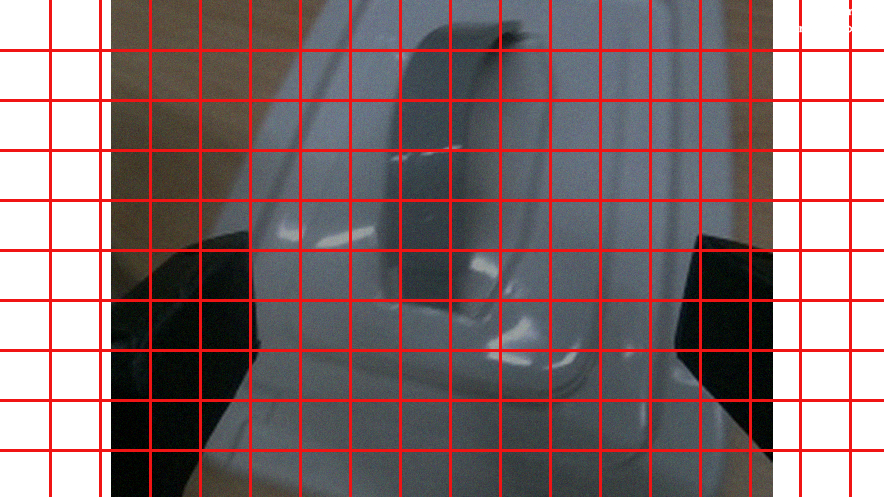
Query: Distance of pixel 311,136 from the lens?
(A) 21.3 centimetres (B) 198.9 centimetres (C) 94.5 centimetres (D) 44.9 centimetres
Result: (A) 21.3 centimetres
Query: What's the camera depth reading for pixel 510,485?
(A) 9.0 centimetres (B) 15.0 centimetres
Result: (B) 15.0 centimetres
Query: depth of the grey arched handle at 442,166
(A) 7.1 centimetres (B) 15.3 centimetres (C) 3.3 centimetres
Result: (B) 15.3 centimetres
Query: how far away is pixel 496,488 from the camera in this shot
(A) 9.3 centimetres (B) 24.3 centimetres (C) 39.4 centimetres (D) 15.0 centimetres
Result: (D) 15.0 centimetres
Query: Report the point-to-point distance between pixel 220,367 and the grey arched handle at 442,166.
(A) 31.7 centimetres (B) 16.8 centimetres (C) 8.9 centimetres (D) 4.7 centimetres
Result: (C) 8.9 centimetres
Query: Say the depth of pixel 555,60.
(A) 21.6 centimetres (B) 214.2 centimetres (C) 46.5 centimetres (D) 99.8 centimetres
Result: (A) 21.6 centimetres
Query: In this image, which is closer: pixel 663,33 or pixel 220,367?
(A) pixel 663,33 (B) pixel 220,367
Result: (B) pixel 220,367
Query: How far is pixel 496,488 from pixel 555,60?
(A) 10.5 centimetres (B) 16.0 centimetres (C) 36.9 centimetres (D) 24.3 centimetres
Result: (B) 16.0 centimetres
